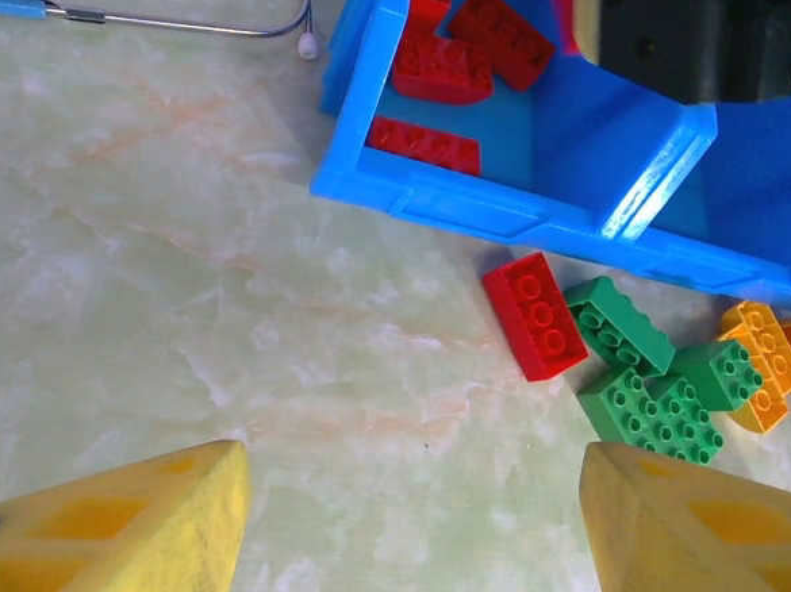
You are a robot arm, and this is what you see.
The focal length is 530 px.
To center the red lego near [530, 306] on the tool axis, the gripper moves 62 mm right and 85 mm down.
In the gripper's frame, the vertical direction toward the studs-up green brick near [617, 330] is down.
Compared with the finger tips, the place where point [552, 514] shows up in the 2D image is lower.
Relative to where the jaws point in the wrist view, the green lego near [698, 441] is 166 mm down.
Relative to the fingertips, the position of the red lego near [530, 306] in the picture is higher.
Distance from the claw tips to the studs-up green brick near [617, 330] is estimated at 237 mm.
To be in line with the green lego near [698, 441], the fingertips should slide 165 mm right.
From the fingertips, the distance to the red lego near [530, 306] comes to 203 mm.
